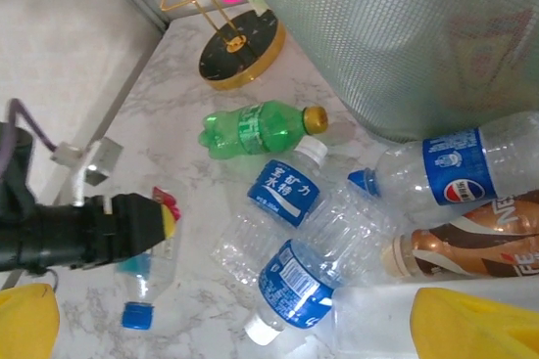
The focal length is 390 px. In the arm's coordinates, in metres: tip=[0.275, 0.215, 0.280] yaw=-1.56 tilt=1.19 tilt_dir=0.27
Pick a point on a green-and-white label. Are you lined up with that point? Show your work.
Green-and-white label: pixel (250, 139)
Spot straight below the gripper: below the picture
Offset right in the picture ~ -0.108 m
Offset up in the picture ~ 0.256 m
Picture right, in the arm's axes = (cos(yaw), sin(yaw)) = (cos(-1.56), sin(-1.56)) = (0.011, -1.000)
Picture up, in the arm's axes = (-sin(yaw), cos(yaw)) = (1.000, 0.011)
Move = offset right * picture right + offset up * picture up = -0.108 * (0.011, -1.000) + 0.256 * (1.000, 0.011) = (0.255, 0.111) m
Goal = tip + move = (0.275, 0.215) + (0.255, 0.111) = (0.530, 0.326) m
Length of the move = sqrt(0.255**2 + 0.111**2) = 0.278 m
Lined up (within 0.02 m)? 0.278 >= 0.02, so no
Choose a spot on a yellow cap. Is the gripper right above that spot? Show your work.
Yellow cap: pixel (316, 117)
Spot straight below the gripper: below the picture
Offset right in the picture ~ -0.036 m
Offset up in the picture ~ 0.264 m
Picture right, in the arm's axes = (cos(yaw), sin(yaw)) = (cos(-1.56), sin(-1.56)) = (0.011, -1.000)
Picture up, in the arm's axes = (-sin(yaw), cos(yaw)) = (1.000, 0.011)
Move = offset right * picture right + offset up * picture up = -0.036 * (0.011, -1.000) + 0.264 * (1.000, 0.011) = (0.264, 0.039) m
Goal = tip + move = (0.275, 0.215) + (0.264, 0.039) = (0.539, 0.254) m
Length of the move = sqrt(0.264**2 + 0.039**2) = 0.267 m
Lined up (within 0.02 m)? 0.267 >= 0.02, so no
